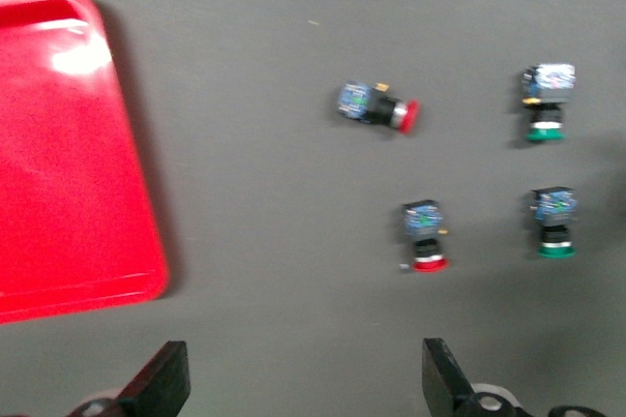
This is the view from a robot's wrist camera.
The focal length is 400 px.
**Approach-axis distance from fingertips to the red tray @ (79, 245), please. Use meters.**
0.304 m

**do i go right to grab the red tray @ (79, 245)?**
No

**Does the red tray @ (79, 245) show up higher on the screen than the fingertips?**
Yes

